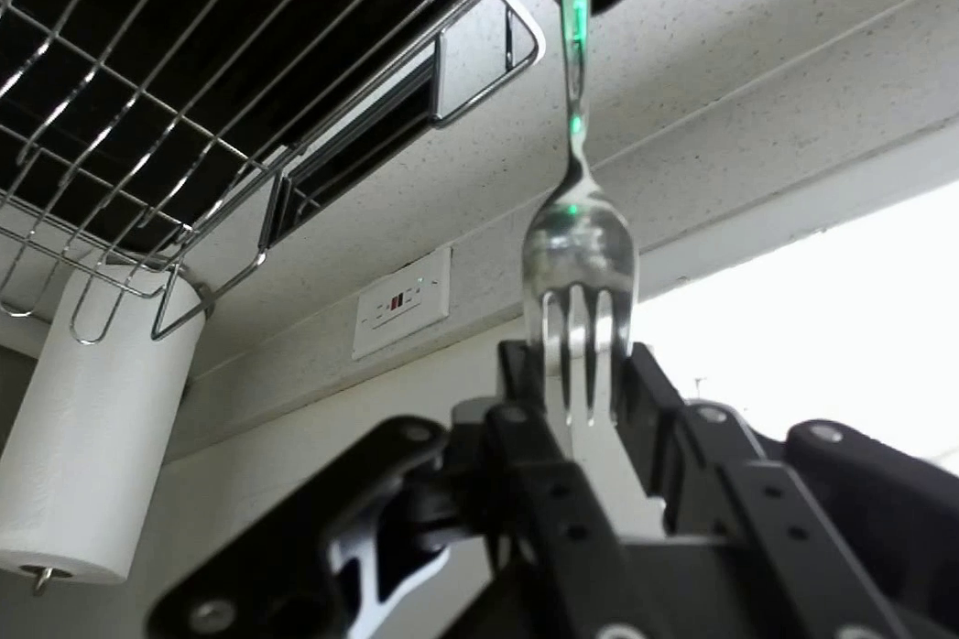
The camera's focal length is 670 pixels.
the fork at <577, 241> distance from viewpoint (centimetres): 15.2
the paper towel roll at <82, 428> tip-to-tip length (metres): 0.266
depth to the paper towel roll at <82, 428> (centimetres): 57.4
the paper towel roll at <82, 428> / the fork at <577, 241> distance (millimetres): 555
